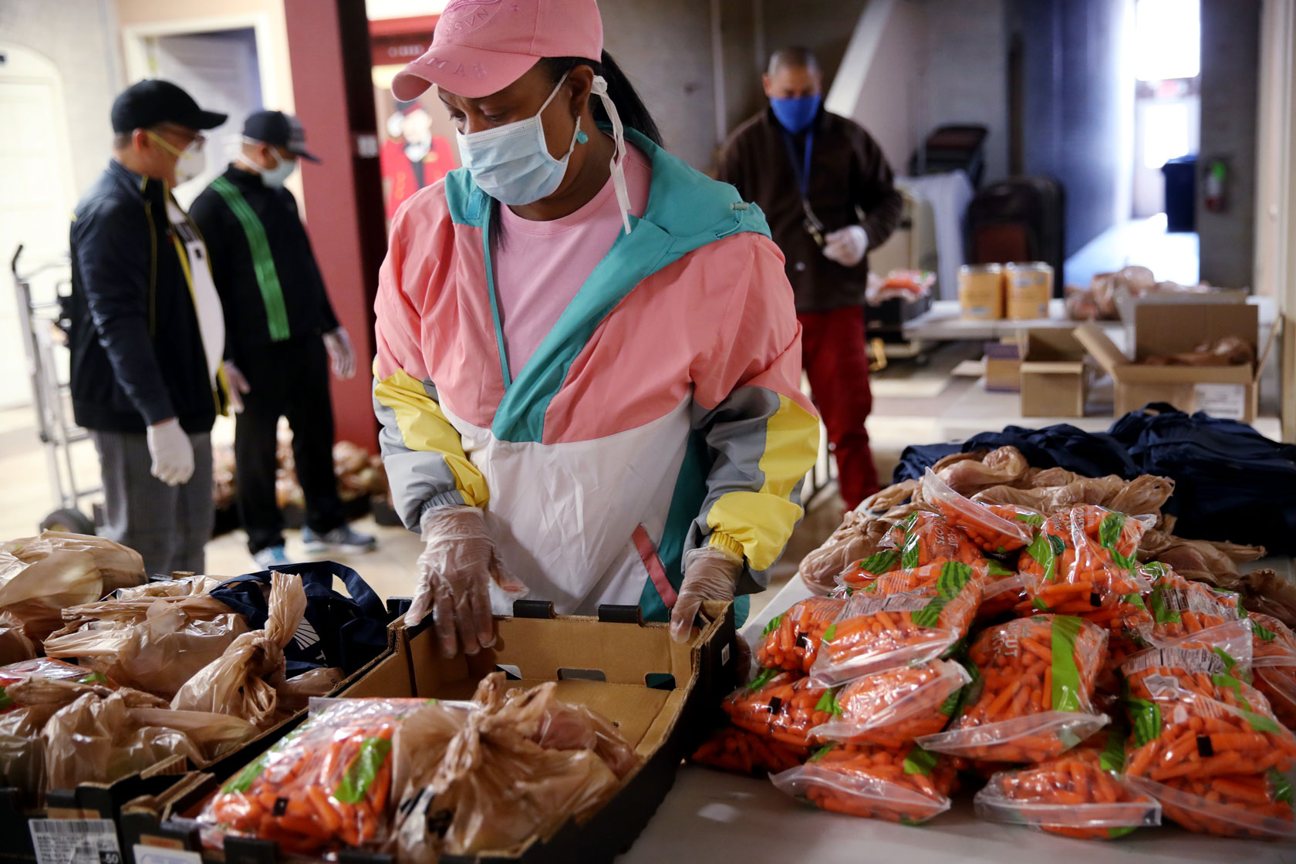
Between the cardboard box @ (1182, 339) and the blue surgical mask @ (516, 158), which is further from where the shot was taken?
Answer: cardboard box
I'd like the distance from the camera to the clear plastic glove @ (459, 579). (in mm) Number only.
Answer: 1930
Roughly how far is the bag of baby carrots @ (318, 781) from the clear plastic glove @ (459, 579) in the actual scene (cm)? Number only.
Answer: 46.5
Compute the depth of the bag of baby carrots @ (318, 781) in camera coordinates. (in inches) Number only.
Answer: 58.8
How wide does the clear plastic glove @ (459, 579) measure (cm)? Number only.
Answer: 12.1
